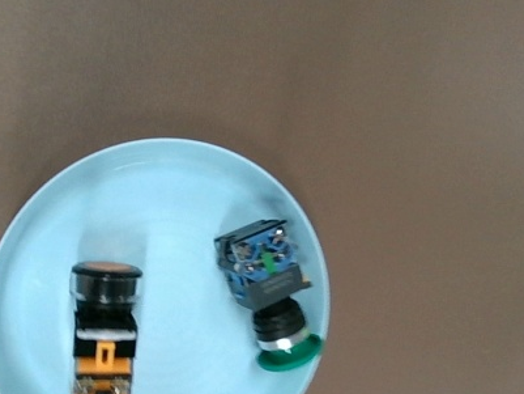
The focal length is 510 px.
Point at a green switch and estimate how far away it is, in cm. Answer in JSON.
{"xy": [272, 295], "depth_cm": 26.5}
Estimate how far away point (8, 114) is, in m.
0.24
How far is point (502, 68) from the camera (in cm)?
32.3
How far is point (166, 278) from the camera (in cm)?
27.8
